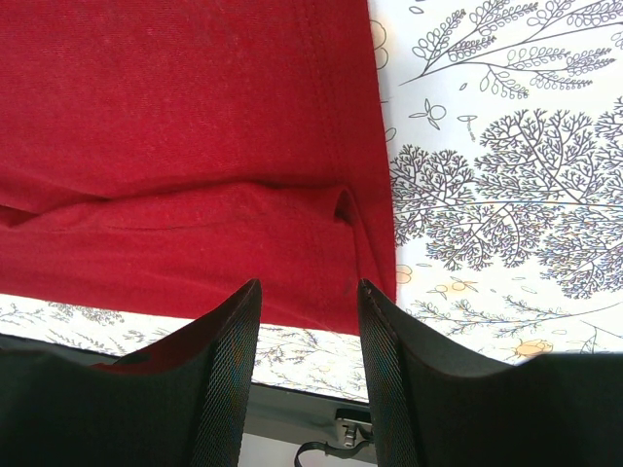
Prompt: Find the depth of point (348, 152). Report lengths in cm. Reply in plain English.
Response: Measured from the camera, point (348, 152) is 15.9 centimetres away.

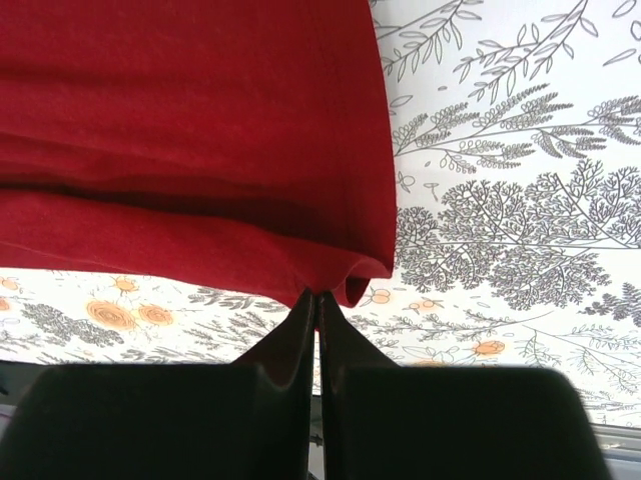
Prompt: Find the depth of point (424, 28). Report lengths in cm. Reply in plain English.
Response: Measured from the camera, point (424, 28) is 13.6 centimetres away.

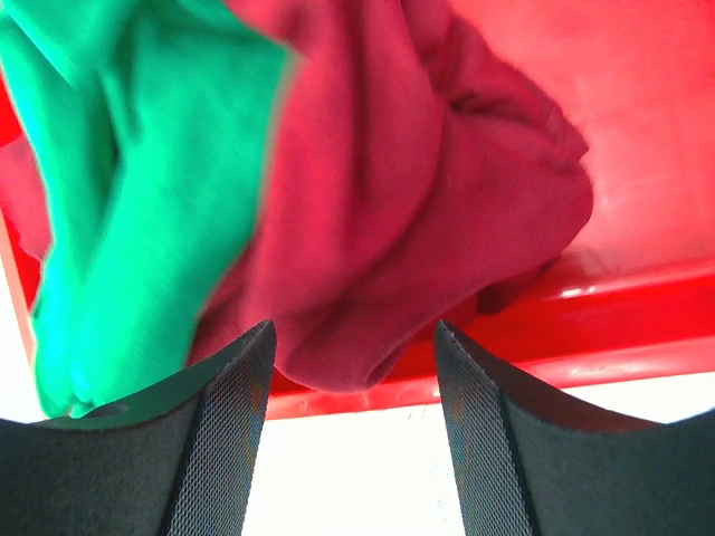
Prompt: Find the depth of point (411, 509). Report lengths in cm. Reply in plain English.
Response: Measured from the camera, point (411, 509) is 27.8 centimetres away.

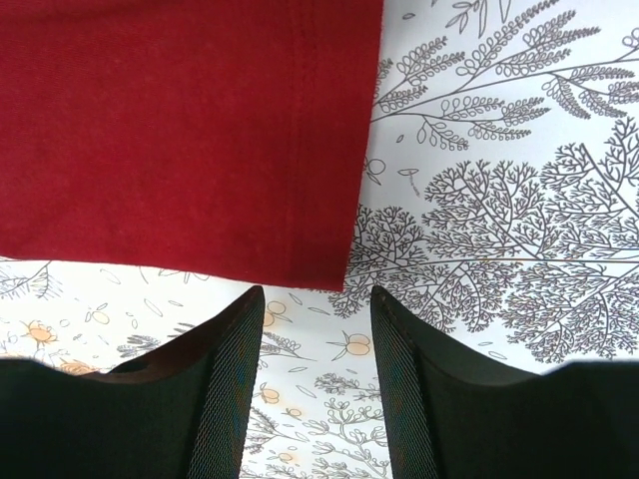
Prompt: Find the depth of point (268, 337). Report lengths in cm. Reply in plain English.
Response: Measured from the camera, point (268, 337) is 19.2 centimetres away.

